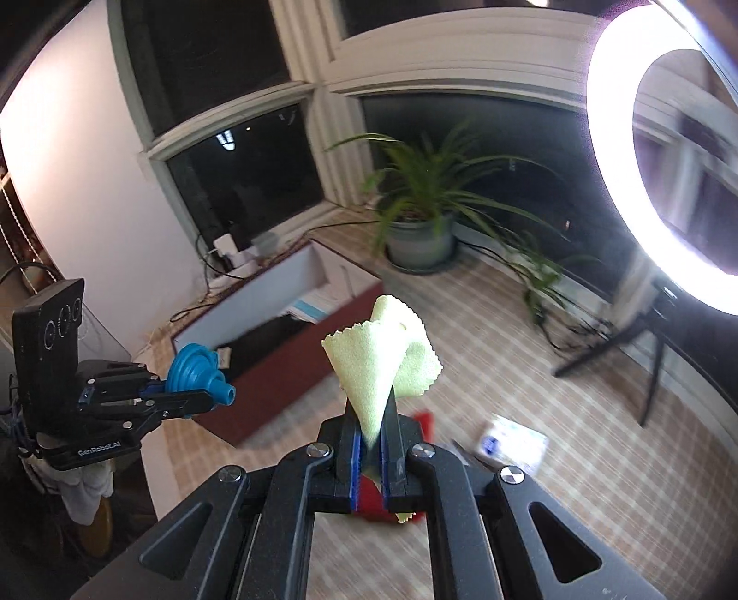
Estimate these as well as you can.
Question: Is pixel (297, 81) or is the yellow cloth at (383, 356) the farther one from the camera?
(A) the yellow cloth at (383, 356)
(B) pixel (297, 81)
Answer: B

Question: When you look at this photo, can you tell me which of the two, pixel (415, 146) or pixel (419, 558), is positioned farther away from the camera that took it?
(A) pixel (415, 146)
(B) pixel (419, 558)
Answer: A

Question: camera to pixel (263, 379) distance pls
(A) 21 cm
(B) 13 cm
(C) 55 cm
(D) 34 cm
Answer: D

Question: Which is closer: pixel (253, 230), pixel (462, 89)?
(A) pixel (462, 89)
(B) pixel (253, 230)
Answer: A

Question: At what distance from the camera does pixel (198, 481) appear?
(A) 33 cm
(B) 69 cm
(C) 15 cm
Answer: A

